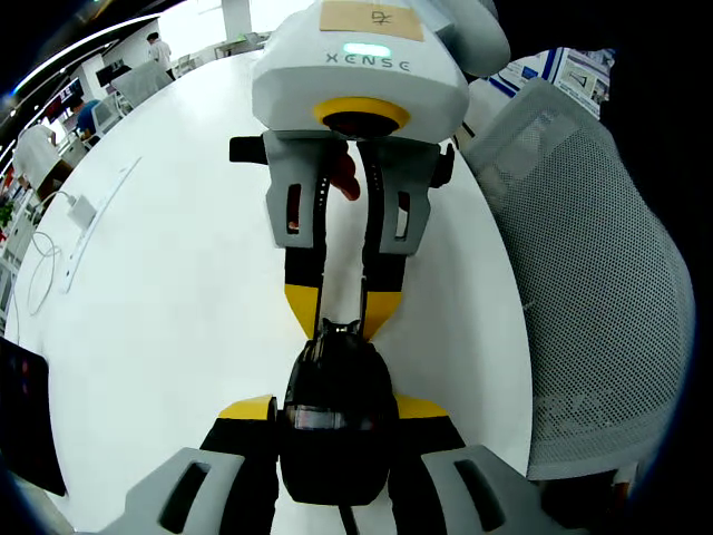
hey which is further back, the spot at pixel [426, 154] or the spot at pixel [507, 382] The spot at pixel [507, 382].
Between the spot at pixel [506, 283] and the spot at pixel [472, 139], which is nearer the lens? The spot at pixel [506, 283].
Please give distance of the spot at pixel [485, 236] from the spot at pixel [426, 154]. 166 millimetres.
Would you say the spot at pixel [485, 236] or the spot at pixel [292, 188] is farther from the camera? The spot at pixel [485, 236].
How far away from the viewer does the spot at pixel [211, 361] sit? 157 millimetres.
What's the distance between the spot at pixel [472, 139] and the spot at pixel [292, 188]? 332 millimetres.
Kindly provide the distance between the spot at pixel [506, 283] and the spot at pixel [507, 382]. 98 millimetres.
